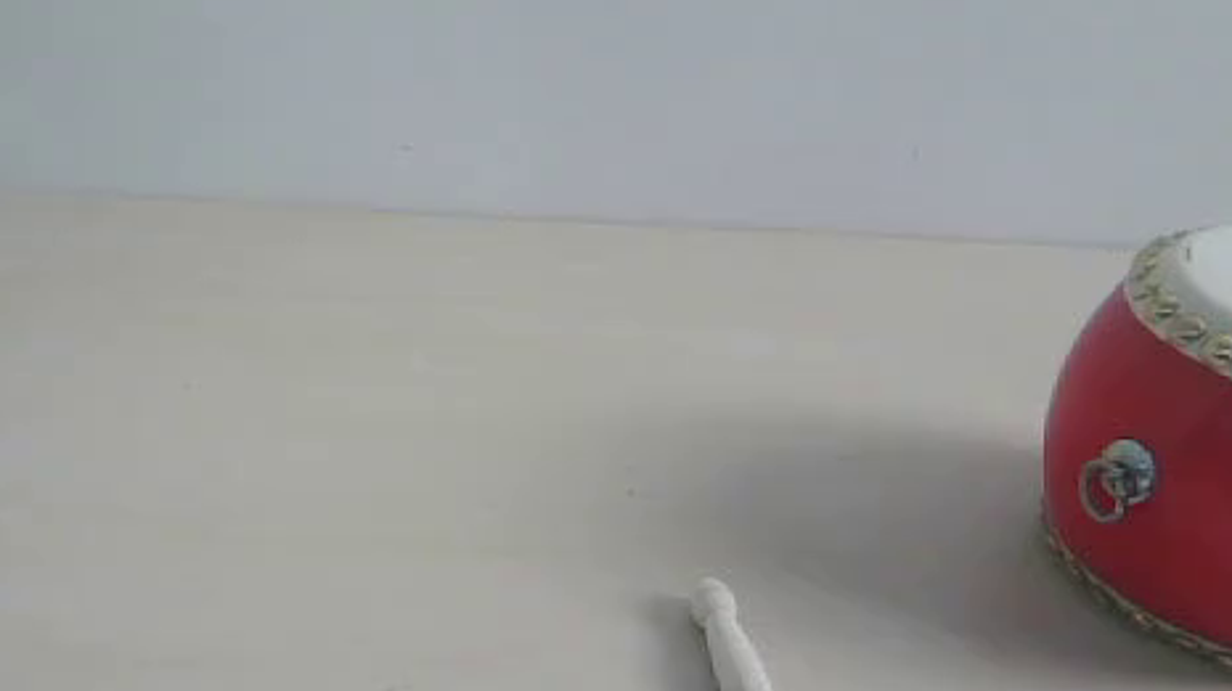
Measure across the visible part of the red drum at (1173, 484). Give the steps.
Actual span ≈ 13.1 cm
Endpoints: (1173, 236), (1173, 639)
Span in pixels = 639 − 236 = 403 px
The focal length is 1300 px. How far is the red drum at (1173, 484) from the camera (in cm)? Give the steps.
Distance from the camera = focal length × actual span ÷ span in pixels = 1300 × 13.1 ÷ 403 = 42.3 cm
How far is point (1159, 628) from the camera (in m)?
0.43
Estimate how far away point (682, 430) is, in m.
0.53
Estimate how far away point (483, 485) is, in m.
0.48
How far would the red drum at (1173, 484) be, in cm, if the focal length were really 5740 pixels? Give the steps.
Distance from the camera = focal length × actual span ÷ span in pixels = 5740 × 13.1 ÷ 403 = 186.6 cm
